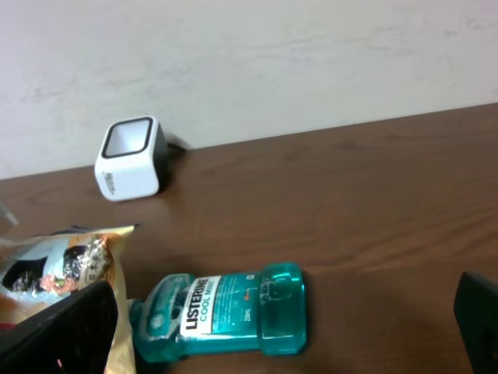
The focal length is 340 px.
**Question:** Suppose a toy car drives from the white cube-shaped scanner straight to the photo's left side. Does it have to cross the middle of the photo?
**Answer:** no

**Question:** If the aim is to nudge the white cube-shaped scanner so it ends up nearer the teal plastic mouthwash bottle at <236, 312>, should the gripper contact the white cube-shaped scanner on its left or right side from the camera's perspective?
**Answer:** left

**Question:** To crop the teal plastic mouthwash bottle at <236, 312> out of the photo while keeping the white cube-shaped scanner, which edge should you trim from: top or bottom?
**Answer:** bottom

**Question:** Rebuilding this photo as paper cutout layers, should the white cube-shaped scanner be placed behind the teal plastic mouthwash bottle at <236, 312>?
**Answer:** yes

